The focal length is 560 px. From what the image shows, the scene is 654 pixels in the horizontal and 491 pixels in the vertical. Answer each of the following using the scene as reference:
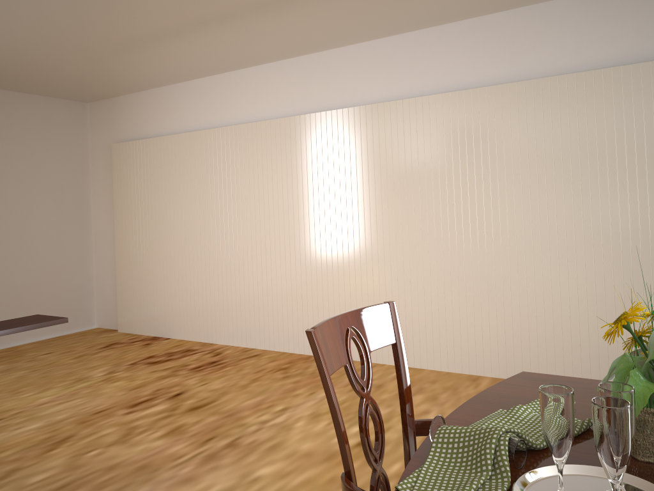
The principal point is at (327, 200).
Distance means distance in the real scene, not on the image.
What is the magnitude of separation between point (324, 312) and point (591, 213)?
210cm

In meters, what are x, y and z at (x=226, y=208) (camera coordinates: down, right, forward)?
(0.08, -0.90, 5.04)

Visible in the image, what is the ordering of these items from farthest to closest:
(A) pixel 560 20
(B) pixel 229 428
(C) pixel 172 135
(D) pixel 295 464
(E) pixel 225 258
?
(C) pixel 172 135 → (E) pixel 225 258 → (A) pixel 560 20 → (B) pixel 229 428 → (D) pixel 295 464

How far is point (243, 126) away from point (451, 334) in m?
2.45

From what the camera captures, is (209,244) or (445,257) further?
(209,244)

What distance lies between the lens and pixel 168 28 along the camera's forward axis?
3.87 m

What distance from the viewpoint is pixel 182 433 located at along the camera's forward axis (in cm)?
302

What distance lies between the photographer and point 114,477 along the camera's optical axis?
254 cm

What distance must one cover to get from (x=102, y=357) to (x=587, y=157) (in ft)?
13.4

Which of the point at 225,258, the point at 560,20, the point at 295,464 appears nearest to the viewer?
the point at 295,464

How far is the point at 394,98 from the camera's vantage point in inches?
167

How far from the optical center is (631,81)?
3.34m

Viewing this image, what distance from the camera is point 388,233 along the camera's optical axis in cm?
419

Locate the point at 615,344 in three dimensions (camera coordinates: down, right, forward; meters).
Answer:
(0.87, 1.73, 3.39)

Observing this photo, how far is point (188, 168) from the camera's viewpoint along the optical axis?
17.4 feet

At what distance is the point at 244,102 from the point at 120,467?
3.18 m

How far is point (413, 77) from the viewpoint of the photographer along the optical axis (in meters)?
4.15

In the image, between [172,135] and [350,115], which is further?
[172,135]

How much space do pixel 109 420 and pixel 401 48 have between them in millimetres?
3150

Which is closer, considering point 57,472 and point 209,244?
point 57,472

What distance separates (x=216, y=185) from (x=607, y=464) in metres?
4.65

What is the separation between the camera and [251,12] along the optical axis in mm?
3628

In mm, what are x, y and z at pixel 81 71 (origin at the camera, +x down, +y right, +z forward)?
(-1112, -2129, 4895)
